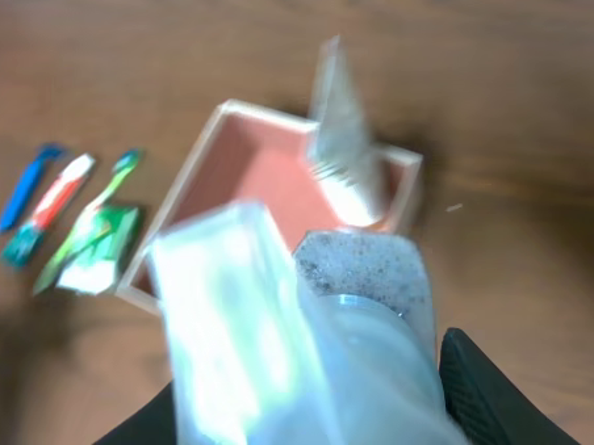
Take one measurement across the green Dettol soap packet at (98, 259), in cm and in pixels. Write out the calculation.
Real size ≈ 9.8 cm
Endpoints: (80, 292), (129, 207)
Apparent size = √((129 − 80)² + (292 − 207)²) = 98 px
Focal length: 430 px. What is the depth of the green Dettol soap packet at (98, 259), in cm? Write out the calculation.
Depth = focal length × real size ÷ apparent size = 430 × 9.8 ÷ 98 = 43.0 cm
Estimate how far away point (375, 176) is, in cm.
34.7
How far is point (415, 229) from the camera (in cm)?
41.6
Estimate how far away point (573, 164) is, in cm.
40.7
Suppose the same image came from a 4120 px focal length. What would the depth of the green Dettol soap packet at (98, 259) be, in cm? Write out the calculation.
Depth = focal length × real size ÷ apparent size = 4120 × 9.8 ÷ 98 = 412.0 cm
